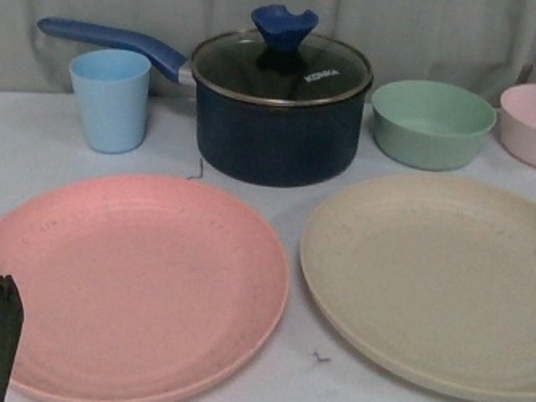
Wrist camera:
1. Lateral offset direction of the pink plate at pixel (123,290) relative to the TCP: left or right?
left
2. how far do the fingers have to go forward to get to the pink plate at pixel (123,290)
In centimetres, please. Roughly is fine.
27
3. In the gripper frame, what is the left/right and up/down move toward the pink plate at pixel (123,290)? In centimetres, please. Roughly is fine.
left by 7 and down by 25
